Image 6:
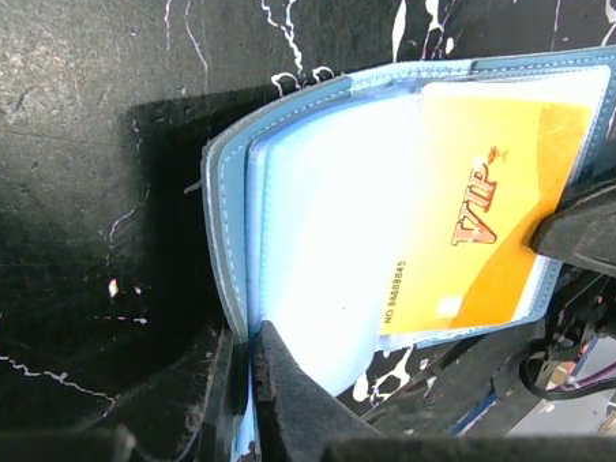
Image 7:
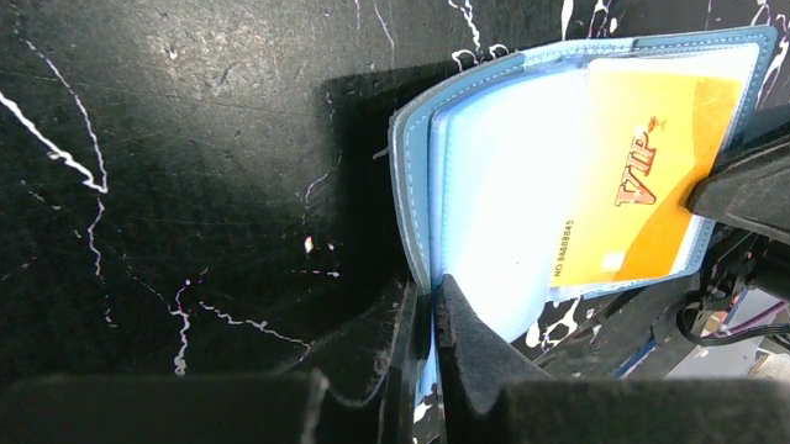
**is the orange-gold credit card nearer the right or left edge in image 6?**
right

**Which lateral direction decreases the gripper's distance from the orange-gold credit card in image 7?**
right

